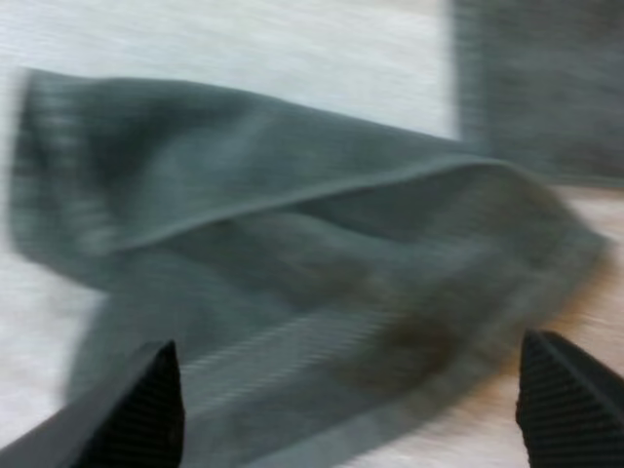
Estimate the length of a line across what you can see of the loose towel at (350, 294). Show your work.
Actual size ~ 28.5 cm
Endpoints: (23, 255), (547, 318)
Size in the image = sqrt((547 - 23)**2 + (318 - 255)**2) = 528 px
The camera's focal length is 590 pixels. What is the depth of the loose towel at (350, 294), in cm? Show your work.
Distance from the camera = focal length * actual size / size in the image = 590 * 28.5 / 528 = 31.8 cm
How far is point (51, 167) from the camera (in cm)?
34.6
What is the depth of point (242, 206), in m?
0.324
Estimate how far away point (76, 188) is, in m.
0.342
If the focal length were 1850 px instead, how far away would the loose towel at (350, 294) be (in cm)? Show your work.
Distance from the camera = focal length * actual size / size in the image = 1850 * 28.5 / 528 = 99.9 cm
